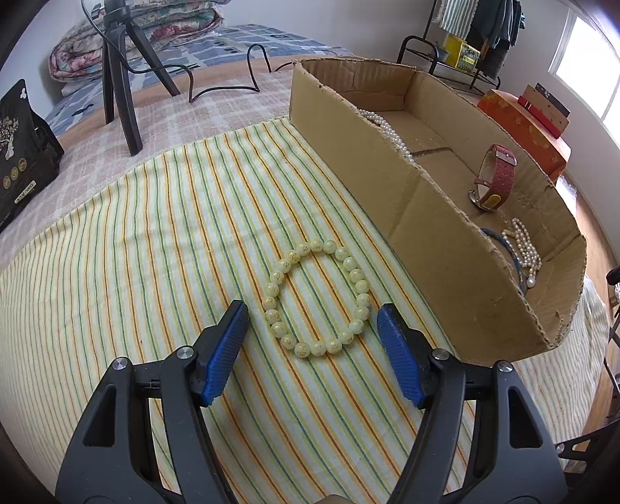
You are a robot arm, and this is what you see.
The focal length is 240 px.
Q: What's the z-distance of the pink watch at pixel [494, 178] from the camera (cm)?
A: 13.4cm
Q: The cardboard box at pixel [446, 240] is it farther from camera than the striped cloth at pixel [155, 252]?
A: No
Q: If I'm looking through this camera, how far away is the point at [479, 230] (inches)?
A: 3.0in
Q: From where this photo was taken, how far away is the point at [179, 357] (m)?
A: 0.067m
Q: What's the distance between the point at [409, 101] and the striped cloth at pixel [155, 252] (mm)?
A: 302mm
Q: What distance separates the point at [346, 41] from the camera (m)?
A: 1.259m
